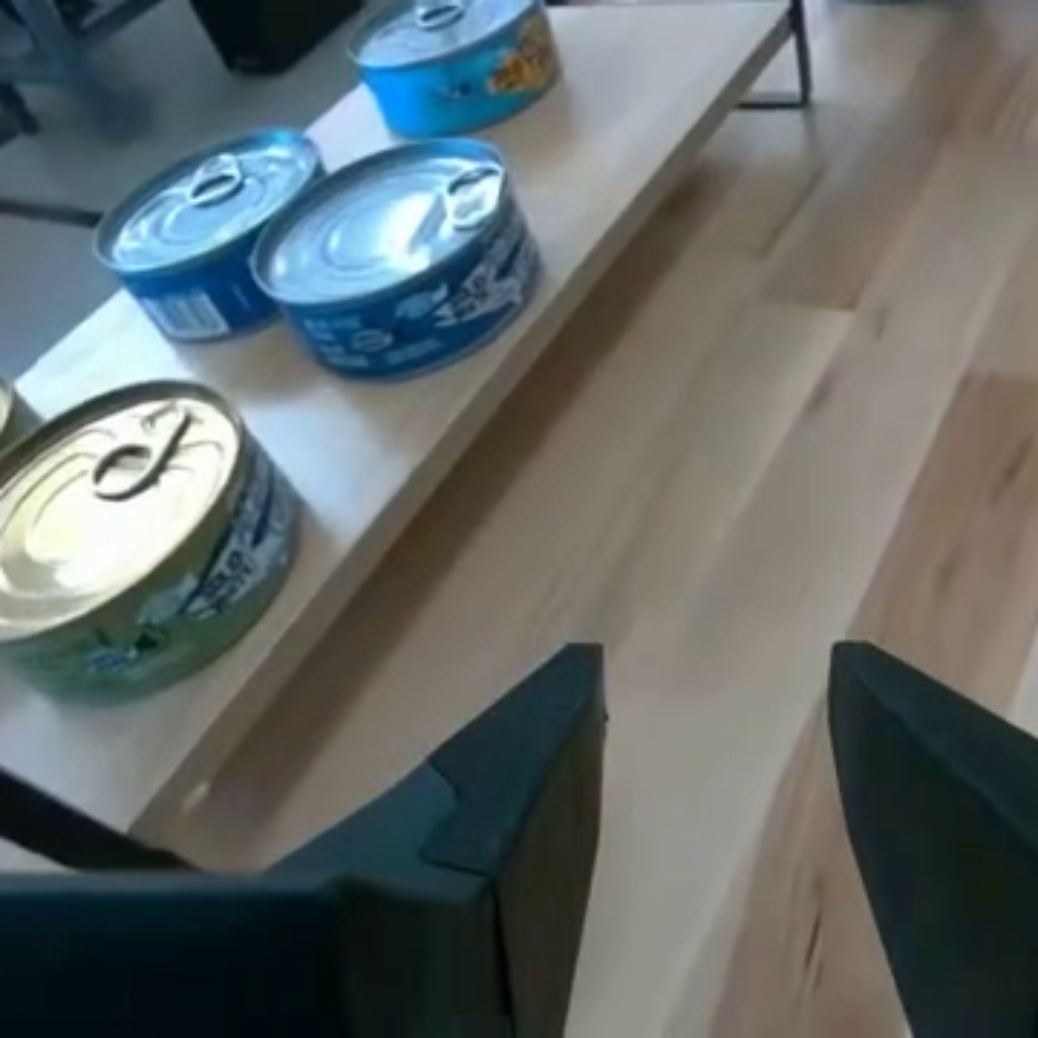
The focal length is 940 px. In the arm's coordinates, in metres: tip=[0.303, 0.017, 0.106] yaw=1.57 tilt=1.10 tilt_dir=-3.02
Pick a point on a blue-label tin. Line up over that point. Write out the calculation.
Blue-label tin: pixel (454, 56)
Spot straight below the gripper: (828, 989)
Offset right in the image ≈ -0.093 m
Offset up in the image ≈ 0.321 m
Image right, in the arm's axes = (cos(yaw), sin(yaw)) = (cos(1.57), sin(1.57)) = (0.001, 1.000)
Image up, in the arm's axes = (-sin(yaw), cos(yaw)) = (-1.000, 0.001)
Move = offset right · image right + offset up · image up = -0.093 · (0.001, 1.000) + 0.321 · (-1.000, 0.001) = (-0.321, -0.093) m
Target = tip + move = (0.303, 0.017) + (-0.321, -0.093) = (-0.018, -0.076) m
Length of the move = √((-0.321)² + (-0.093)²) = 0.334 m
Lined up already (within 0.02 m)? 0.334 ≥ 0.02, so no
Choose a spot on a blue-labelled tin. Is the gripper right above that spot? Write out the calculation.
Blue-labelled tin: pixel (180, 232)
Spot straight below the gripper: (828, 989)
Offset right in the image ≈ -0.181 m
Offset up in the image ≈ 0.231 m
Image right, in the arm's axes = (cos(yaw), sin(yaw)) = (cos(1.57), sin(1.57)) = (0.001, 1.000)
Image up, in the arm's axes = (-sin(yaw), cos(yaw)) = (-1.000, 0.001)
Move = offset right · image right + offset up · image up = -0.181 · (0.001, 1.000) + 0.231 · (-1.000, 0.001) = (-0.231, -0.181) m
Target = tip + move = (0.303, 0.017) + (-0.231, -0.181) = (0.072, -0.164) m
Length of the move = √((-0.231)² + (-0.181)²) = 0.293 m
Lined up (within 0.02 m)? 0.293 ≥ 0.02, so no
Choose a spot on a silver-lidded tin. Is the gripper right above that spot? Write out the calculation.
Silver-lidded tin: pixel (108, 557)
Spot straight below the gripper: (828, 989)
Offset right in the image ≈ -0.150 m
Offset up in the image ≈ 0.083 m
Image right, in the arm's axes = (cos(yaw), sin(yaw)) = (cos(1.57), sin(1.57)) = (0.001, 1.000)
Image up, in the arm's axes = (-sin(yaw), cos(yaw)) = (-1.000, 0.001)
Move = offset right · image right + offset up · image up = -0.150 · (0.001, 1.000) + 0.083 · (-1.000, 0.001) = (-0.083, -0.150) m
Target = tip + move = (0.303, 0.017) + (-0.083, -0.150) = (0.220, -0.133) m
Length of the move = √((-0.083)² + (-0.150)²) = 0.171 m
Lined up (within 0.02 m)? 0.171 ≥ 0.02, so no
